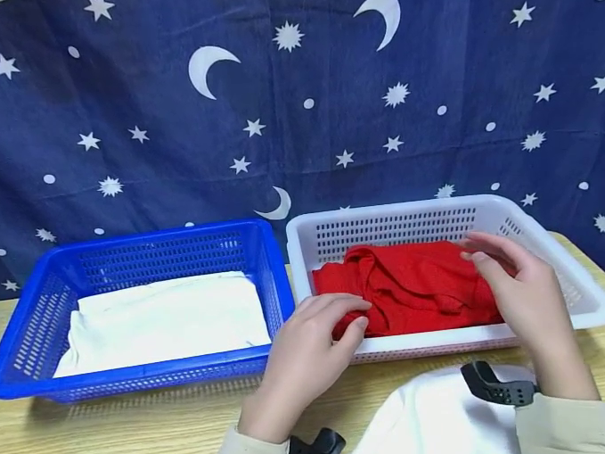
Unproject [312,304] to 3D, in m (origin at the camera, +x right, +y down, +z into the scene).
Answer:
(0.009, 0.089, 0.434)

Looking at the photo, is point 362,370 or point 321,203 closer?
point 362,370

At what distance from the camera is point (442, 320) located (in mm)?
553

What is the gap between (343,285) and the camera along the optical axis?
0.55 meters

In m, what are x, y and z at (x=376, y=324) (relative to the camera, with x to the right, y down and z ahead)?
(0.092, 0.136, 0.534)

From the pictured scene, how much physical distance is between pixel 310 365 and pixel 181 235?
344 millimetres

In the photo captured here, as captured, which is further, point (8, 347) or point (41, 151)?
point (41, 151)

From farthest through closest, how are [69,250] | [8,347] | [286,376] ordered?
[69,250], [8,347], [286,376]

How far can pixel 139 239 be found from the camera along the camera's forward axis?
0.62 m

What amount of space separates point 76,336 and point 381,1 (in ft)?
1.98

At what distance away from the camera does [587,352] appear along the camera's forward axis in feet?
1.84

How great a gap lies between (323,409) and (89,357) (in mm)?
310

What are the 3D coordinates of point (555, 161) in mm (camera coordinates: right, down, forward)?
(386, -111, 675)

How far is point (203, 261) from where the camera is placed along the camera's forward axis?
666 millimetres

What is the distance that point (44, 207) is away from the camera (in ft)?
1.85

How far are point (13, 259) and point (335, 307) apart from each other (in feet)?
1.73

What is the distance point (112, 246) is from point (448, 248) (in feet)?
1.66

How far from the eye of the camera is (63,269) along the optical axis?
23.66 inches

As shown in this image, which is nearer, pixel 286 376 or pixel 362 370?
pixel 286 376

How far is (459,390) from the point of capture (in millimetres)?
490

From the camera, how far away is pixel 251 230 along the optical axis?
0.65m

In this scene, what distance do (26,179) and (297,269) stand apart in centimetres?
38.8

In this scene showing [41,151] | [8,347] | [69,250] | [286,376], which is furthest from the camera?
[69,250]
